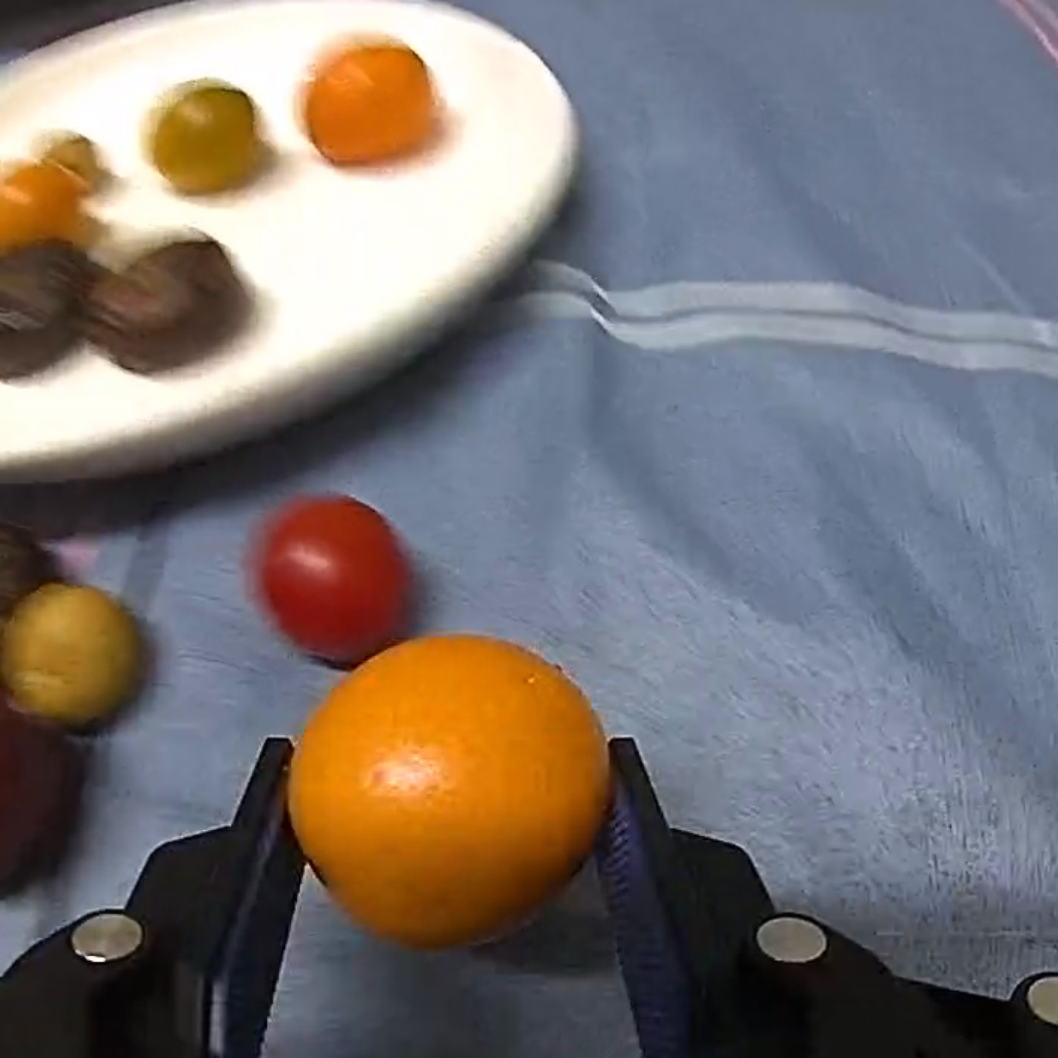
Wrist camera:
Input: Is the claim 'the red tomato seen at x=335, y=575 is not on the left side of the photo' correct?
Output: no
Input: Suppose the picture is rotated 270 degrees clockwise. Is the red tomato seen at x=335, y=575 then in the top or bottom half?
Output: bottom
Input: Sweeping a ruler's edge top-to-bottom across the picture, which object does it meet first, the orange seen at x=450, y=779 or the red tomato seen at x=335, y=575?
Output: the red tomato
